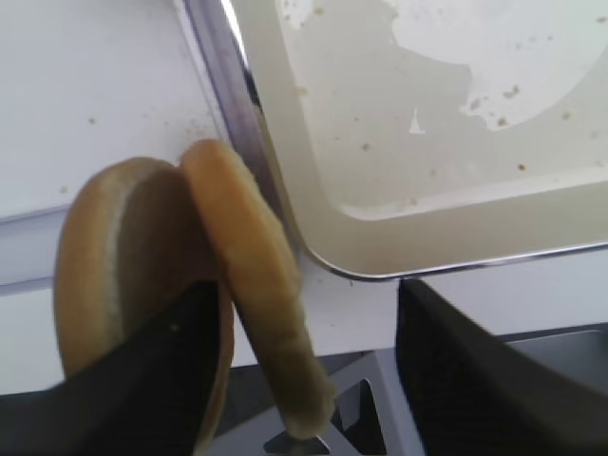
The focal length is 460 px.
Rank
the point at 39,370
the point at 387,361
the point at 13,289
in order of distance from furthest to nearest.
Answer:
the point at 387,361, the point at 39,370, the point at 13,289

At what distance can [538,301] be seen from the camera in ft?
0.637

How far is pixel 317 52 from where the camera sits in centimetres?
15.0

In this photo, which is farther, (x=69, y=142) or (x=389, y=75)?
(x=69, y=142)

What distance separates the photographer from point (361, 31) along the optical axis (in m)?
0.147

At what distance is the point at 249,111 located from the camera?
6.44 inches

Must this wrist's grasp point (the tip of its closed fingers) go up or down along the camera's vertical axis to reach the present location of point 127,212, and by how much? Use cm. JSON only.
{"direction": "up", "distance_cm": 2.6}

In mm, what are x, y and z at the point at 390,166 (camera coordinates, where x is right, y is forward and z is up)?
(31, 167, 14)

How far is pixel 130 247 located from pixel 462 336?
0.075 m

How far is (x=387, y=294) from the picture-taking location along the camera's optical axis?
0.653 feet

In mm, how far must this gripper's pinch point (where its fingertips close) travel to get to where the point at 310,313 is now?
88

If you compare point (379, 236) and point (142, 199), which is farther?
point (379, 236)

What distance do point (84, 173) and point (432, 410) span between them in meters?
0.149

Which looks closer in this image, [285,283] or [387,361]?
[285,283]

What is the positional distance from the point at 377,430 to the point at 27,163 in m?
0.334

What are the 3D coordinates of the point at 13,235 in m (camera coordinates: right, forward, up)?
(-0.120, 0.194, -0.012)

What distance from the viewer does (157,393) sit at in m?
0.076

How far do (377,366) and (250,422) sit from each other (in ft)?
0.591

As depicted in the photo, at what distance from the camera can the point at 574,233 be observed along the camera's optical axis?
0.153 m

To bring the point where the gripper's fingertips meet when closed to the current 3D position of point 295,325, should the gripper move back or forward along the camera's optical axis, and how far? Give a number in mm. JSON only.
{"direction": "back", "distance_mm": 21}

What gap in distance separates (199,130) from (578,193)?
0.136 metres

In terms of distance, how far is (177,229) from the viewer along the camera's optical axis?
0.443ft

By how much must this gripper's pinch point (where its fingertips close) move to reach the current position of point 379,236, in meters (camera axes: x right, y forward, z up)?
(0.027, 0.051, 0.017)

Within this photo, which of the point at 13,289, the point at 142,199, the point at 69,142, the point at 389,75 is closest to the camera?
the point at 142,199

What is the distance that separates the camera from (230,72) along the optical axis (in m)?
0.158

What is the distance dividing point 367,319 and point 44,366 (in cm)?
16.1

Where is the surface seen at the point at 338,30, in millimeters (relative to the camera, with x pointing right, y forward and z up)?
(11, 147, 55)
